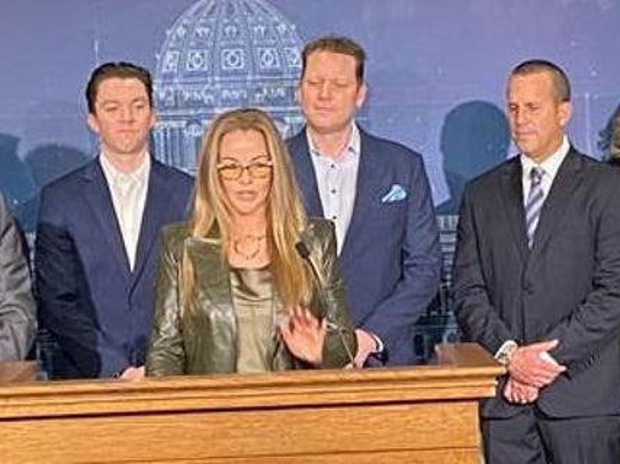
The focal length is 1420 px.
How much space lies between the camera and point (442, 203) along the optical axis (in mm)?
4975

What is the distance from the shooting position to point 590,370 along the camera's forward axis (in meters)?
4.02

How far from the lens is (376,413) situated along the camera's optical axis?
2.63 metres

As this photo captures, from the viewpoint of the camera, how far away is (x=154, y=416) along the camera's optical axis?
2.61 m

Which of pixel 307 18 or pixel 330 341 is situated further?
pixel 307 18

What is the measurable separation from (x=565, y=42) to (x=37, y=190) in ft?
6.29

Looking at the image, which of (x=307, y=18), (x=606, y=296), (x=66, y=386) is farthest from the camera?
(x=307, y=18)

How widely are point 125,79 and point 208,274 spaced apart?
1.08 m

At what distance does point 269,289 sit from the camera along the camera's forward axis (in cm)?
329

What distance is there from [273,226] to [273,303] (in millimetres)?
179

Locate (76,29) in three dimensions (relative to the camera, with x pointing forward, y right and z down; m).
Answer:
(4.92, -0.82, -0.71)

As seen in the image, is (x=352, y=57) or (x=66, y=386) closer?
(x=66, y=386)

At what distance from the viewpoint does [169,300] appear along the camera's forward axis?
10.9 feet

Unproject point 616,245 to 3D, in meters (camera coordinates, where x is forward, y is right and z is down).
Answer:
(4.02, 0.86, 0.04)

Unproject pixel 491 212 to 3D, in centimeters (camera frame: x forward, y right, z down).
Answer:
(417, 53, -6)

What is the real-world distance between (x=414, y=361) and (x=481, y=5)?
1372mm

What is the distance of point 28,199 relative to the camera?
4.92 metres

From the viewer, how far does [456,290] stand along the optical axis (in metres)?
4.18

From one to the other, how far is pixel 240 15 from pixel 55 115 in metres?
0.73

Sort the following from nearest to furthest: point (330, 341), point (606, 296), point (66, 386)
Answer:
point (66, 386) → point (330, 341) → point (606, 296)

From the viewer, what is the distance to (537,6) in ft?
16.3

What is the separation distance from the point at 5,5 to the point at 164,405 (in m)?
2.71

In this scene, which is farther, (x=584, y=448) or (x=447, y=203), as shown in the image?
(x=447, y=203)
